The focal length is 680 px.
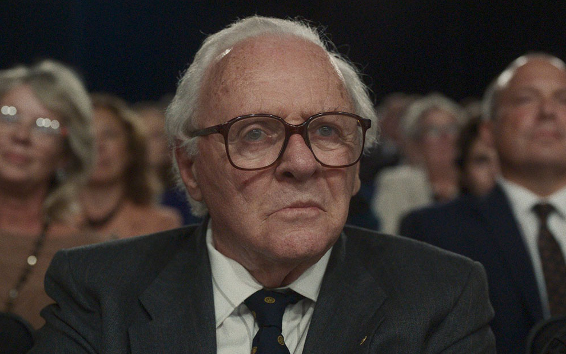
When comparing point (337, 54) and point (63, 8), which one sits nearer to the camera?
point (337, 54)

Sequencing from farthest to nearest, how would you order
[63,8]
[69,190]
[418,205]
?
[63,8], [418,205], [69,190]

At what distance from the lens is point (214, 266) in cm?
167

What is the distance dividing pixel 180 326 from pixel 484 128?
76.2 inches

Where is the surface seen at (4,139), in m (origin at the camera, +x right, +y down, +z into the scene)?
(-1.13, -0.15, 2.78)

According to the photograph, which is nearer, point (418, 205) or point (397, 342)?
point (397, 342)

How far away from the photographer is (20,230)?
2882 mm

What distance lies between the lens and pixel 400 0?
7996 millimetres

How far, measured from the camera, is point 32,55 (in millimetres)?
5990

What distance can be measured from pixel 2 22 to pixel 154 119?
144 cm

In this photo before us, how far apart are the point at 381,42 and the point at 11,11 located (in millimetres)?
4300

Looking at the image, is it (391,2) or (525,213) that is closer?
(525,213)

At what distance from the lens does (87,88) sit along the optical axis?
7.56 metres

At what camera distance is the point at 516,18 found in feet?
23.1

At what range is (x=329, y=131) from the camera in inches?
60.7

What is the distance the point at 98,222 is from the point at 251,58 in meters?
2.64

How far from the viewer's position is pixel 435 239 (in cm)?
260

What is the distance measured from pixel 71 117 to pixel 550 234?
6.54 ft

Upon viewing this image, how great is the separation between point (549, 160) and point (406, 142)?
2650 mm

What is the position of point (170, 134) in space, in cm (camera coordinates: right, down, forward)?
(-29, -11, 177)

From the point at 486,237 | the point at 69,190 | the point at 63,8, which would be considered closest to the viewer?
the point at 486,237

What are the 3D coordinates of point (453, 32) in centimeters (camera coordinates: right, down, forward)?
(188, -160, 752)

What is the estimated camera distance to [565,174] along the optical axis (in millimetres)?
2728
